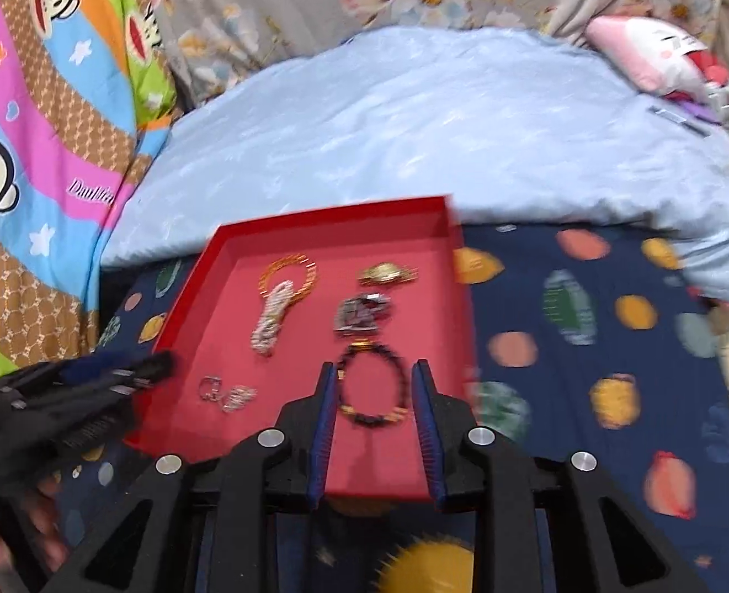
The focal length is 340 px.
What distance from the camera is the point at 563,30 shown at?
2.042 ft

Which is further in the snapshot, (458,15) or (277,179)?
(458,15)

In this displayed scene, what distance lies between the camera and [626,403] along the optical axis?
18.0 centimetres

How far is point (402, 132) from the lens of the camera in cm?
42.1

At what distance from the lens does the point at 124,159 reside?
1.707 ft

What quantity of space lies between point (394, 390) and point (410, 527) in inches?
3.79

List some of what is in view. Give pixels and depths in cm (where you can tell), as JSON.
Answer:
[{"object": "tray floor", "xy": [372, 453], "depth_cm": 20.7}, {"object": "black bead bracelet", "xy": [372, 387]}, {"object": "navy cloth", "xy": [565, 359], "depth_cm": 21.5}]

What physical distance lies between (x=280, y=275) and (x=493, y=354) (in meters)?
0.214

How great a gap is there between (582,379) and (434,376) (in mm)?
109

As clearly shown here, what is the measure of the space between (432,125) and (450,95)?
13.9cm

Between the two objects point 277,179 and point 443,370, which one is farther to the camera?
point 277,179

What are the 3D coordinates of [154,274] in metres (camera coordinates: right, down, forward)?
(-0.288, -0.028, 0.404)

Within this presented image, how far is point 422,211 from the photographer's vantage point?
30.2 cm

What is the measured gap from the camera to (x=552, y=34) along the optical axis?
0.653 metres

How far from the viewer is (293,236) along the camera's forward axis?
339 millimetres

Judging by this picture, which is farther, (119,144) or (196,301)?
(119,144)

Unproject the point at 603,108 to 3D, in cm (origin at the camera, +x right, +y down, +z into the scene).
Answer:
(40.8, -32.2, 41.4)

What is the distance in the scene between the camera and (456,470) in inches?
2.77
